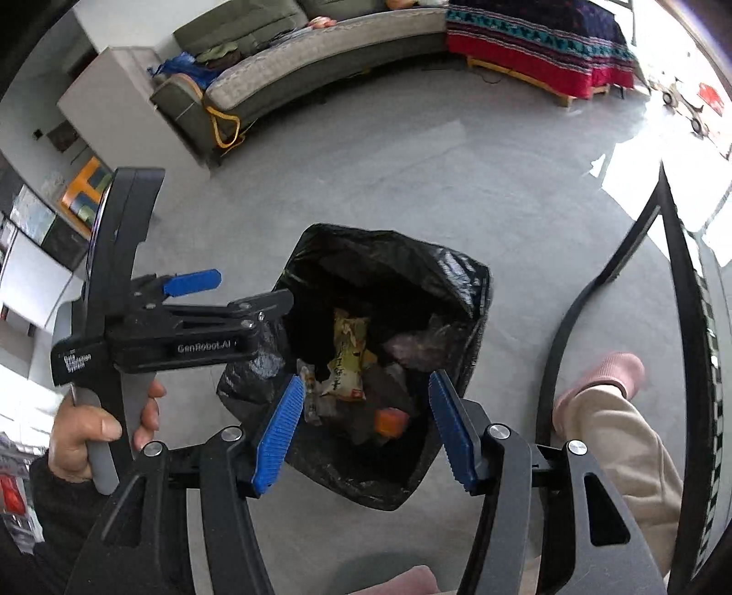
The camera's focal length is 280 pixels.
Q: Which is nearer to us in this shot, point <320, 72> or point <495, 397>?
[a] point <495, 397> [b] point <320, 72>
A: a
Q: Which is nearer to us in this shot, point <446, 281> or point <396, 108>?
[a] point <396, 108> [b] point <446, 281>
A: b
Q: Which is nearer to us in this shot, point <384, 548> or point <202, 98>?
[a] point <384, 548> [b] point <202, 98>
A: a
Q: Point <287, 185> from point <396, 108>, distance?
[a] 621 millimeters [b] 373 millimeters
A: a
